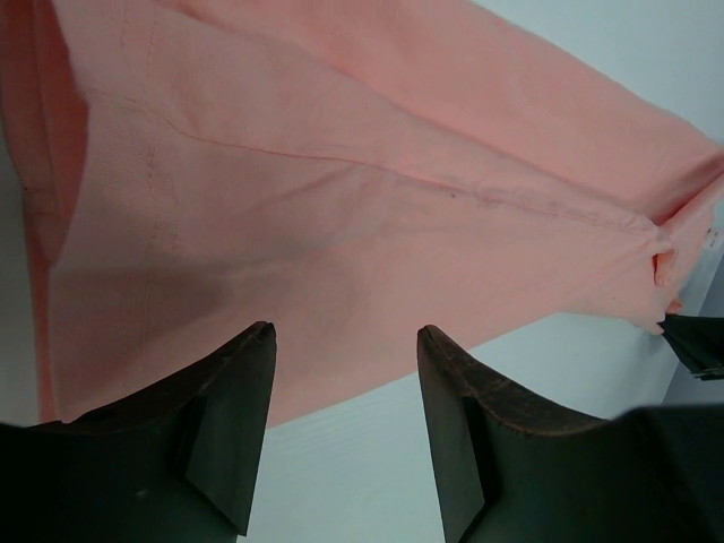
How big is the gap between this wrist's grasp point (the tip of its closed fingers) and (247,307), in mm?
44

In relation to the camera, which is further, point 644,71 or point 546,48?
point 644,71

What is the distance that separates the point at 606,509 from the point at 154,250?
12.5 centimetres

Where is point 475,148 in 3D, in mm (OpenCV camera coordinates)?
(54, -63, 216)

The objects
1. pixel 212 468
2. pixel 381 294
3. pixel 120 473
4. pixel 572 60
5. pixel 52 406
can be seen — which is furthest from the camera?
pixel 572 60

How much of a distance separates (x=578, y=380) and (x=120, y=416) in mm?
470

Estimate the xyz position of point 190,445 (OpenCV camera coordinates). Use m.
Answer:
(-0.031, 0.029, 0.077)

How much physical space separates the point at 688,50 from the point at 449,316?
0.283m

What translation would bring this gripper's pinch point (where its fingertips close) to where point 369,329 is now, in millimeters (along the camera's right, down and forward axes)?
(8, 9, 65)

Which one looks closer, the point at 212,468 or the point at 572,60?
the point at 212,468

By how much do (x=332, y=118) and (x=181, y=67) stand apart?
5.3cm

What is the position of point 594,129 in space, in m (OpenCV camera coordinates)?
(0.147, -0.095, 0.281)

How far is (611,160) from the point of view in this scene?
0.313 meters

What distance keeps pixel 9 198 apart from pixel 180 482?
0.326 ft

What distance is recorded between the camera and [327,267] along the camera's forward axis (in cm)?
18.6

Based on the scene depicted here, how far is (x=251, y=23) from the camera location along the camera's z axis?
0.452ft

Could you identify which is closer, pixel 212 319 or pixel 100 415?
pixel 100 415

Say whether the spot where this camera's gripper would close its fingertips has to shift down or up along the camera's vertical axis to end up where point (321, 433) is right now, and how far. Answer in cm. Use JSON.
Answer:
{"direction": "down", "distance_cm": 6.6}

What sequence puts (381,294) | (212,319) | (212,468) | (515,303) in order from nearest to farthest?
1. (212,468)
2. (212,319)
3. (381,294)
4. (515,303)

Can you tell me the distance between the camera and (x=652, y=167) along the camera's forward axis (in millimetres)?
362

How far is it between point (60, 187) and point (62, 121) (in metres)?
0.017

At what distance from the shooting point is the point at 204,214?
136 millimetres

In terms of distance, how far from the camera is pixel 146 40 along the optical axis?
0.115 m

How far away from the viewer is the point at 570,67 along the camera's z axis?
0.795ft

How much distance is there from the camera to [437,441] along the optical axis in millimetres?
115

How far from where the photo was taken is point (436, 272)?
22.8 centimetres

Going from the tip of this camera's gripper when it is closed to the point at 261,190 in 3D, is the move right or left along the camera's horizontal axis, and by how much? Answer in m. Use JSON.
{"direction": "left", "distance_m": 0.029}
